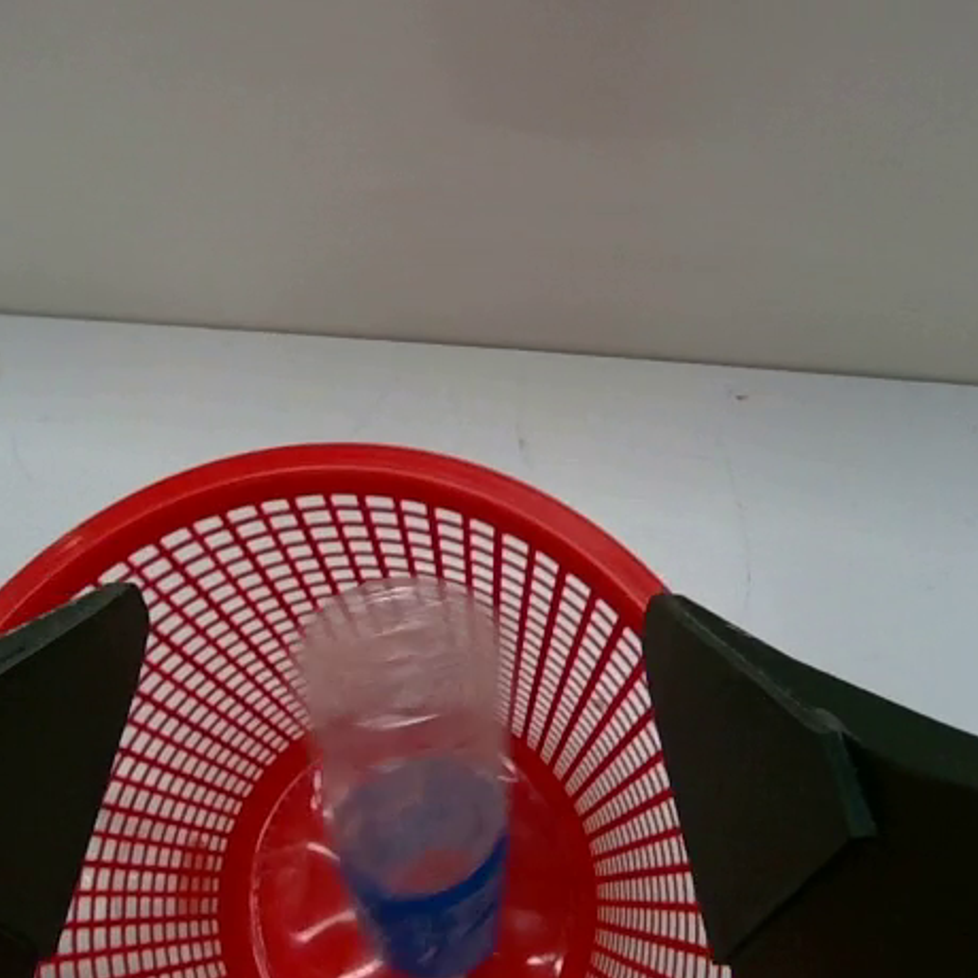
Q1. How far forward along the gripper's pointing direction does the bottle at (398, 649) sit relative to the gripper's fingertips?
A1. 0.076 metres

